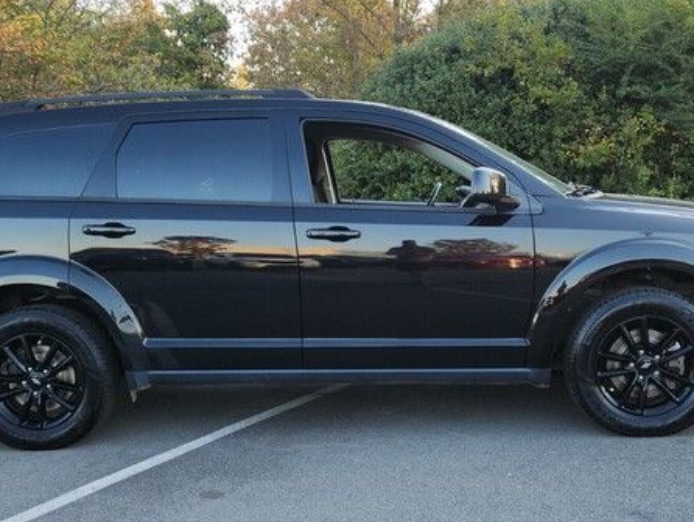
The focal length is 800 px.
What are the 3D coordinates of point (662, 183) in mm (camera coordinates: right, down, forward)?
(4289, -1055, 10948)

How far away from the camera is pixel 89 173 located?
450cm

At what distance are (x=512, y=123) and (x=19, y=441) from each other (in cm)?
828

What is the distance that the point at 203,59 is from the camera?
90.6ft

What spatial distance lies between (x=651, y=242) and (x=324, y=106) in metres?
1.95

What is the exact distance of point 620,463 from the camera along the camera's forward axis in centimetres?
401

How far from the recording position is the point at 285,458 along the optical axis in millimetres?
4235

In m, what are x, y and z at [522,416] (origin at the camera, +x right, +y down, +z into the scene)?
(1.06, 0.94, 4.80)

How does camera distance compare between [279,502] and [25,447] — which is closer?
[279,502]

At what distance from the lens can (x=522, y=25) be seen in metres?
11.1

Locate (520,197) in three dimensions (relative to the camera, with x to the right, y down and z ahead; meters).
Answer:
(0.95, -0.35, 4.39)

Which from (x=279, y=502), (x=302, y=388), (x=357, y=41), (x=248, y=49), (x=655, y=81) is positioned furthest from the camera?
(x=248, y=49)

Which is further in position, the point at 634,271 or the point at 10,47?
the point at 10,47

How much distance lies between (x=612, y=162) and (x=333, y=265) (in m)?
7.45

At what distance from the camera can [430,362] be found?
14.5 ft

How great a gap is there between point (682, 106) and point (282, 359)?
26.8ft

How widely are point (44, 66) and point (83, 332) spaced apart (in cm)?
1066

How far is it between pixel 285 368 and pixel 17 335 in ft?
4.93

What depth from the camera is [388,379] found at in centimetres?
442

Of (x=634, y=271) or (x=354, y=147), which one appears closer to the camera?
(x=634, y=271)

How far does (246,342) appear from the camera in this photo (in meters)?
4.42

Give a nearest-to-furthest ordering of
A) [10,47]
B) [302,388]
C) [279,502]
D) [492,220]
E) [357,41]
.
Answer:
1. [279,502]
2. [492,220]
3. [302,388]
4. [10,47]
5. [357,41]

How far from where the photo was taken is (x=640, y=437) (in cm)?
436
